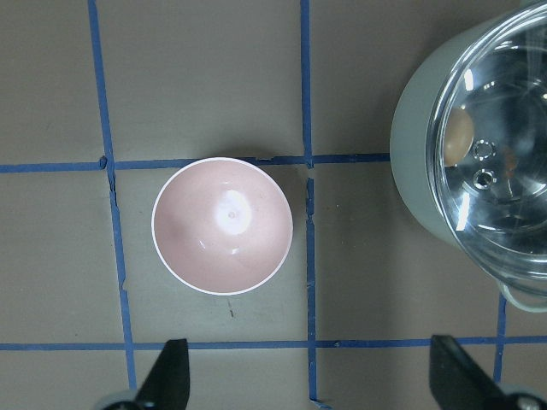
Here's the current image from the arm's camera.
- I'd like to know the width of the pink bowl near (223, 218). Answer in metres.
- about 0.149 m
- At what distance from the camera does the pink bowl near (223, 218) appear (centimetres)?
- about 47.2 cm
